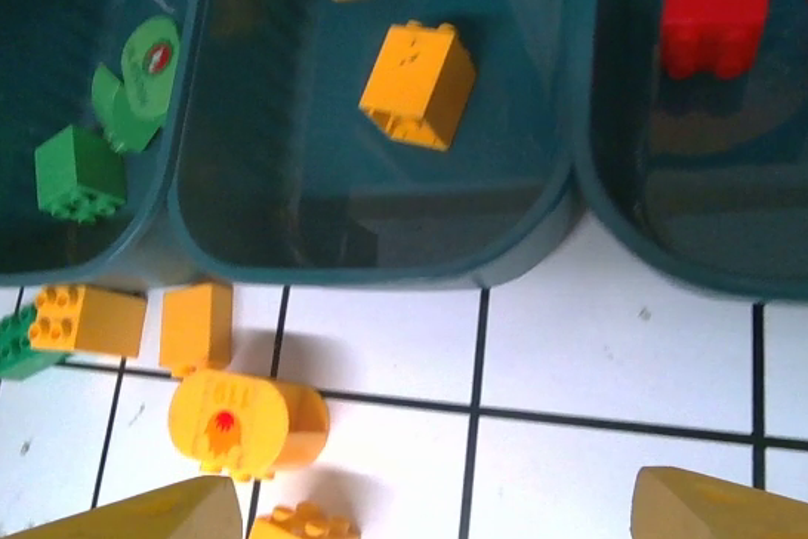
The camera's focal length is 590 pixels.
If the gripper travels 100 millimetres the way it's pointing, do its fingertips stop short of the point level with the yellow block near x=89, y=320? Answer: yes
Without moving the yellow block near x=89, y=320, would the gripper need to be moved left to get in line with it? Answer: yes
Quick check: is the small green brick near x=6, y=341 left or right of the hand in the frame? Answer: left
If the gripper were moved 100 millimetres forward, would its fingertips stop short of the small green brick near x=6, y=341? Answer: yes
